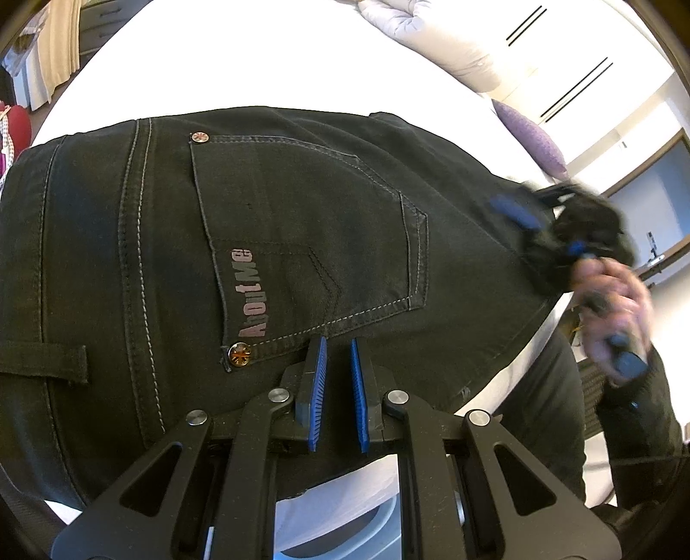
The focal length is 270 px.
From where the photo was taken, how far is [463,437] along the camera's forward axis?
6.4 cm

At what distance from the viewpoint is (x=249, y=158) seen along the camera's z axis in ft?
0.52

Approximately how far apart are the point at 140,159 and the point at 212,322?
10.7 cm

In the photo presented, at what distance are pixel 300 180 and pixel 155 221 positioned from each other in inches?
3.80

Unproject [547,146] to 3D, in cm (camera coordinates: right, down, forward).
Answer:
(88.0, -58.1, 77.7)

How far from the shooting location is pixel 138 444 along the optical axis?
0.244 ft

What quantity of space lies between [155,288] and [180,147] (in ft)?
0.33

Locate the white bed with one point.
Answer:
[258, 56]

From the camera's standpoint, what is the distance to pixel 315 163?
7.06 inches

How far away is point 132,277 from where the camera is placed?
93 millimetres

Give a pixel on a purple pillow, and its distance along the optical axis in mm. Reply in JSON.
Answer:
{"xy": [530, 138], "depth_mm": 809}

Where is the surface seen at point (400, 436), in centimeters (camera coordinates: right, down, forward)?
(1.7, 4.5, 6.8)

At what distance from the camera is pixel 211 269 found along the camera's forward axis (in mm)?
118

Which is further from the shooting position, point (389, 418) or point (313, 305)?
point (313, 305)

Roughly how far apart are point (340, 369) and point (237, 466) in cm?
8.5

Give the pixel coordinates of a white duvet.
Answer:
(431, 38)

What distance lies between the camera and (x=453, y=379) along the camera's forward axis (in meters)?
0.16

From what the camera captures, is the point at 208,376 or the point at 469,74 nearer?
the point at 208,376

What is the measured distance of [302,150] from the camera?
179mm
